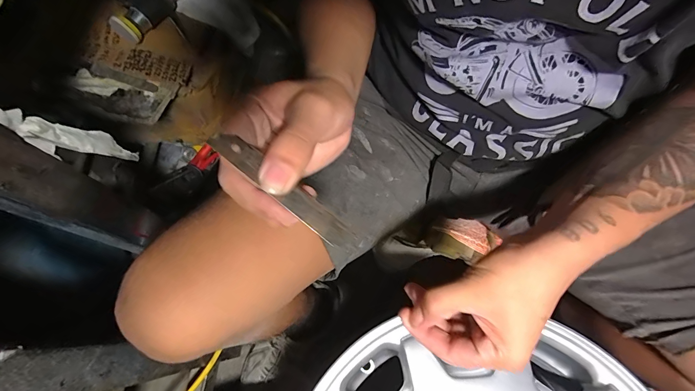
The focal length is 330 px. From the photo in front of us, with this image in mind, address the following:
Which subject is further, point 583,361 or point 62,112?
point 62,112

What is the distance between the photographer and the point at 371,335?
0.382 m

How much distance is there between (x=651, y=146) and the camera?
0.279m

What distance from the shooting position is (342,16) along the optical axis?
338 millimetres

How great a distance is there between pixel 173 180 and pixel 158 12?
0.339m

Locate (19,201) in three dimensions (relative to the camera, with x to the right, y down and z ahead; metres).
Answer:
(-0.267, 0.005, 0.273)

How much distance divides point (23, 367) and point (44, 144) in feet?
0.578

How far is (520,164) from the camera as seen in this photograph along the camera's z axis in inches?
15.50

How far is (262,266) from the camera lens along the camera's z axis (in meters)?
0.296

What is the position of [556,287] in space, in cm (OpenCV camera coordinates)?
(15.0, 6.6, 24.1)

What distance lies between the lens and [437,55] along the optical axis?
30.6 centimetres

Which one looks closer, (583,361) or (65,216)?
(65,216)

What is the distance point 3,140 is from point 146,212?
19.0 centimetres

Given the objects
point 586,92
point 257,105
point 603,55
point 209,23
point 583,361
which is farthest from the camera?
point 209,23

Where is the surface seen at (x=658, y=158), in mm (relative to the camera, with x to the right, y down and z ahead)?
(249, -30, 268)

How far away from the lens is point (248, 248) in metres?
0.292

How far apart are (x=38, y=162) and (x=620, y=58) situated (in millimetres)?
459

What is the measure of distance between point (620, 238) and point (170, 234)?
35.6cm

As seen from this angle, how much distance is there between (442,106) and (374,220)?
14.7cm

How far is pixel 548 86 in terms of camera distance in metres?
0.292

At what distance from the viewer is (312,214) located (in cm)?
19.4

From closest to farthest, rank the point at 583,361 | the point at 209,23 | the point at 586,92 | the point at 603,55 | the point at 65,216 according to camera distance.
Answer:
1. the point at 603,55
2. the point at 586,92
3. the point at 65,216
4. the point at 583,361
5. the point at 209,23

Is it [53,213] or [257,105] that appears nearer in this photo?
[257,105]
